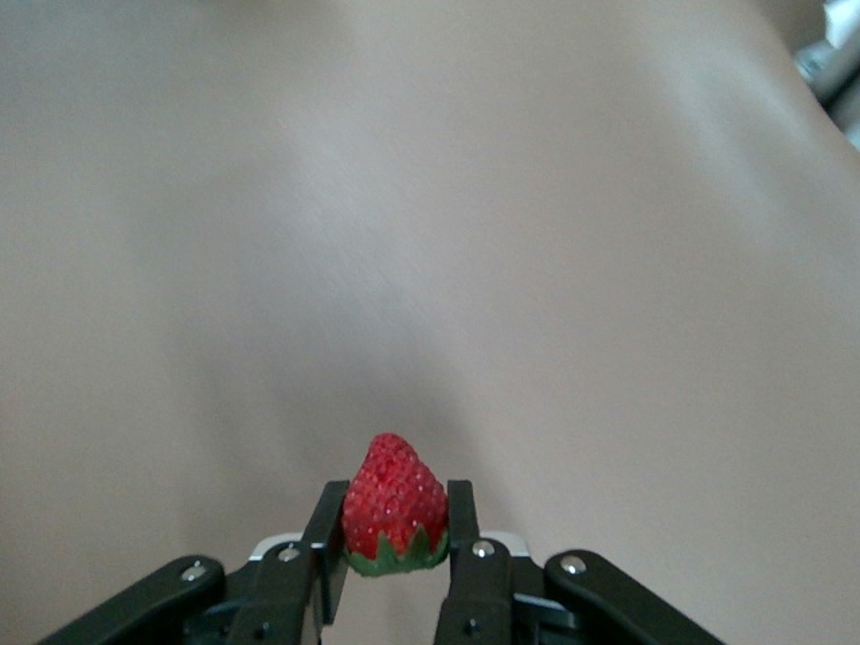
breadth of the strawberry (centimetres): 2.8
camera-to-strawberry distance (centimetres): 13.2
